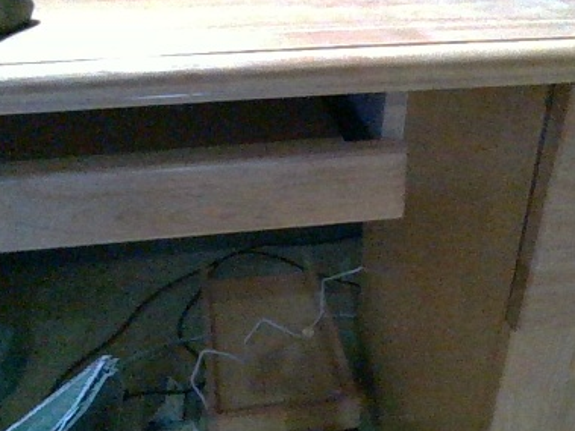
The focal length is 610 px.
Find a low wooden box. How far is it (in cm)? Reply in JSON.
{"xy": [292, 386], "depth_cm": 100.6}
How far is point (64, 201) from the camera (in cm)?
32.1
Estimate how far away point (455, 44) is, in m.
0.331
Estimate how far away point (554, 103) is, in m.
0.376
